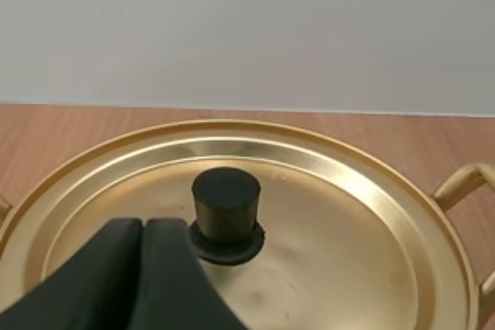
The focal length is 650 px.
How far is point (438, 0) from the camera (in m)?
0.408
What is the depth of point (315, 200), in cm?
26.1
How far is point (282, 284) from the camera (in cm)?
21.3
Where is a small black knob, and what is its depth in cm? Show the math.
Pixel: (225, 233)
Opposite edges: (226, 167), (226, 264)
Size in the image = 264 - 167 = 97 px
True size ≈ 3.3 cm
Distance = focal length * true size / size in the image = 650 * 3.3 / 97 = 22.1 cm
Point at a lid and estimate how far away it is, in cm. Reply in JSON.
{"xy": [357, 289], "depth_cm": 21.7}
